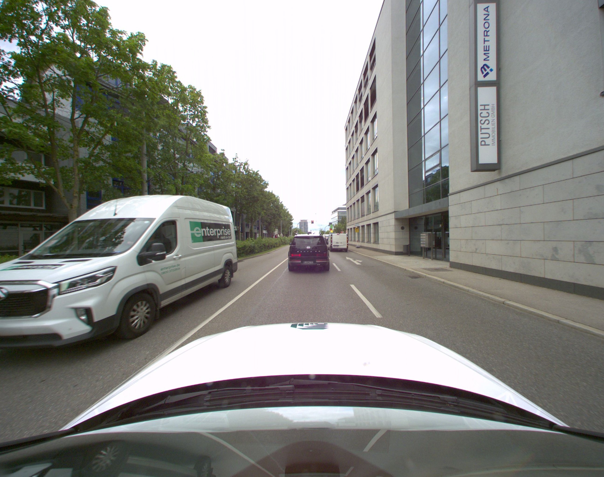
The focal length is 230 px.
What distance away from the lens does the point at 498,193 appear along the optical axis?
298 inches

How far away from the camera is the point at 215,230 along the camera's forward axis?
6697 mm

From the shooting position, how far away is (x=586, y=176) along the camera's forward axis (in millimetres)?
5159

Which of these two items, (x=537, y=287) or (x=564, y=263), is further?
(x=537, y=287)

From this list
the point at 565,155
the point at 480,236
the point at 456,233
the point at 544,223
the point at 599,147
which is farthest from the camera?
the point at 456,233

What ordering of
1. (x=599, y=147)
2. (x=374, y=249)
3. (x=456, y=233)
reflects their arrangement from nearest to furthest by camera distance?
(x=599, y=147) < (x=456, y=233) < (x=374, y=249)

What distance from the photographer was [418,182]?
17.1 m

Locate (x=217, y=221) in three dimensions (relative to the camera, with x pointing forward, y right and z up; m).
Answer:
(7.00, -2.75, 0.49)

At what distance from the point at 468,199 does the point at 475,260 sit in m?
2.39

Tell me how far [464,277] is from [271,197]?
4633 cm

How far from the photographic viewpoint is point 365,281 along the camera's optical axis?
7.82 meters

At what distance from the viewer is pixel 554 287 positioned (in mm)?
5882

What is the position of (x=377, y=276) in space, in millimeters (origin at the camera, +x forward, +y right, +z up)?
(8853, 2807, -1505)

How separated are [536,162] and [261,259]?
15.6 metres

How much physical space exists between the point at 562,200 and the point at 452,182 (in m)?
4.64

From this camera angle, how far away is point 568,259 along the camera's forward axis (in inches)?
219

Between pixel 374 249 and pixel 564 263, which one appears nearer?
pixel 564 263

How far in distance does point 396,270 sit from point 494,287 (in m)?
4.36

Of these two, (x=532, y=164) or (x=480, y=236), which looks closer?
(x=532, y=164)

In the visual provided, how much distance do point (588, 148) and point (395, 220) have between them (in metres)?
12.0

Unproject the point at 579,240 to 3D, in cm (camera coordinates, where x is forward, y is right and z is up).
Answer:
(534, 645, -9)

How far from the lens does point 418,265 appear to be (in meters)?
10.9

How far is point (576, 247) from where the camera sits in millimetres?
5393
